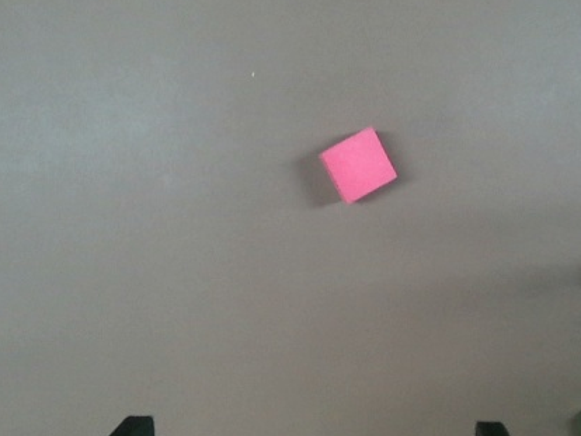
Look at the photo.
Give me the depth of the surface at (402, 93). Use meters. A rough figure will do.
0.61 m
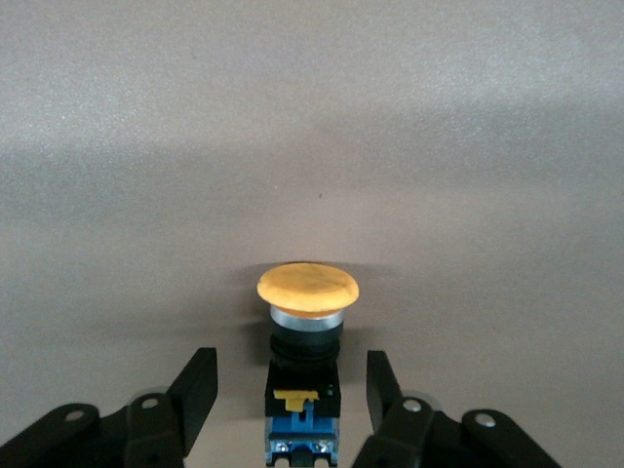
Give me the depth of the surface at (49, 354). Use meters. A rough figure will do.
0.17 m
